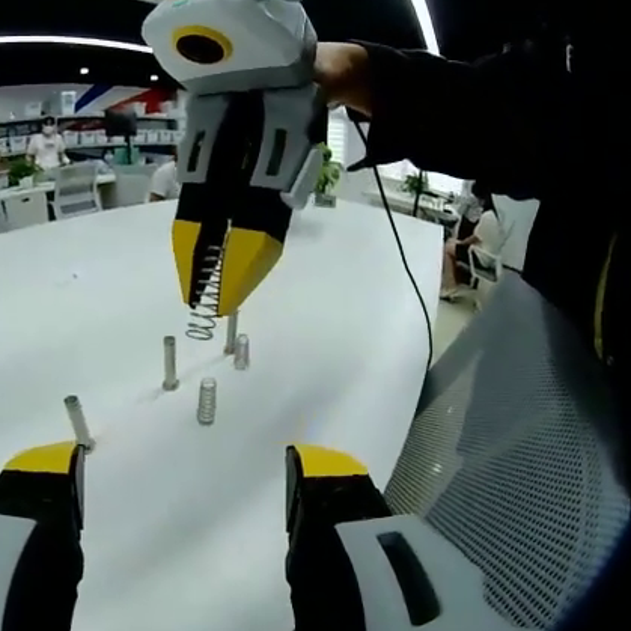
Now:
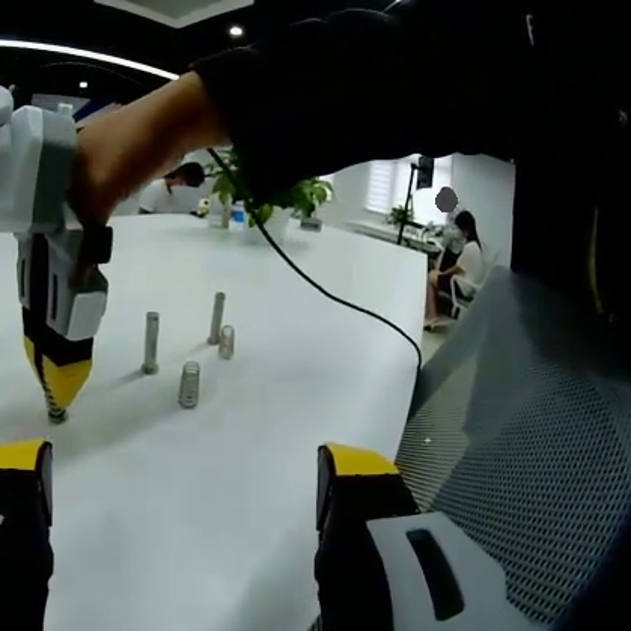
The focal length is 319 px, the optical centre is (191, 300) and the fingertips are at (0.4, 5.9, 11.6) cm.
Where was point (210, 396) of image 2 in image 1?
[226, 410]
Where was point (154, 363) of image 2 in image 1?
[174, 379]
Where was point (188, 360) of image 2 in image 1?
[205, 375]
